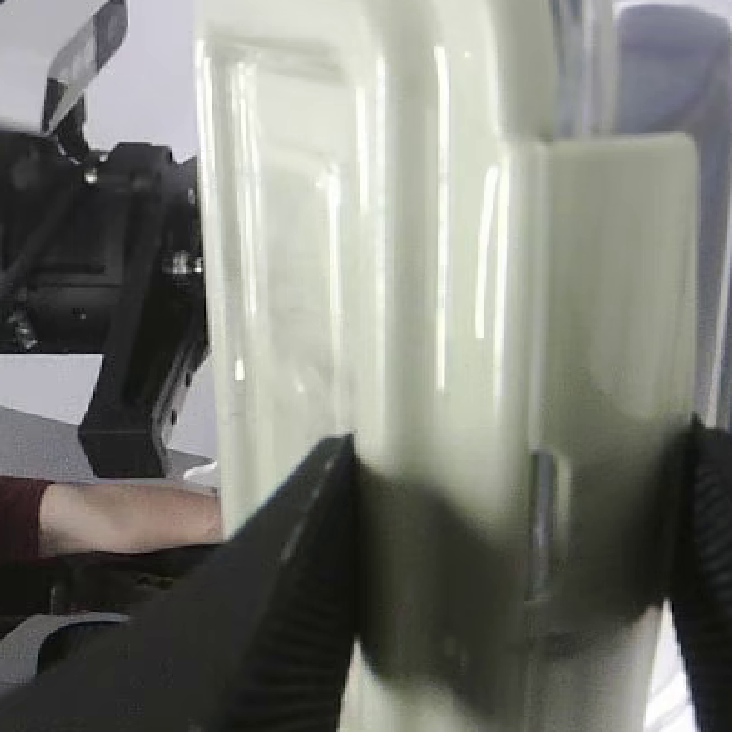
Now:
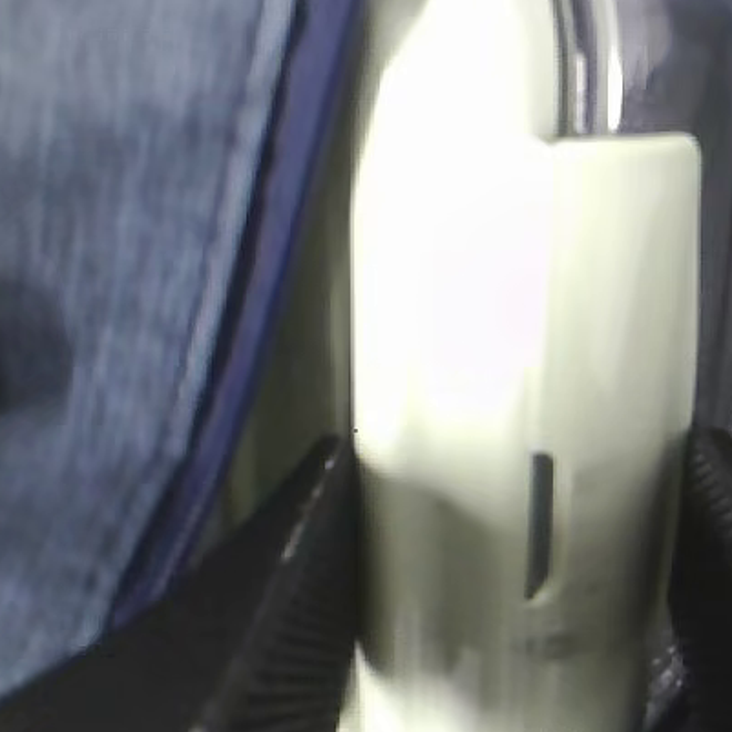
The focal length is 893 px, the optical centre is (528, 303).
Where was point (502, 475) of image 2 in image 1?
moved
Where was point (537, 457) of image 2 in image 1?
moved
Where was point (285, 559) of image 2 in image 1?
on the gripper
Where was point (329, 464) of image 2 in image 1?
on the gripper
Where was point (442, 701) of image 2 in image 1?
moved
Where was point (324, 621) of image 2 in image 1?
on the gripper
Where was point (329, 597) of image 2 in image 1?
on the gripper
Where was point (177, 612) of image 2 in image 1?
on the gripper
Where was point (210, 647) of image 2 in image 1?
on the gripper
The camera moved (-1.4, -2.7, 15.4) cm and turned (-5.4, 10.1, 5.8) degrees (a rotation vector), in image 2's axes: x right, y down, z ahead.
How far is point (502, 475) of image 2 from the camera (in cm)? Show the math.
Match in image 1: it moved, so can't triangulate
Depth ≈ 9.5 cm
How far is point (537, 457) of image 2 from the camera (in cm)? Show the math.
Match in image 1: it moved, so can't triangulate
Depth ≈ 9.4 cm
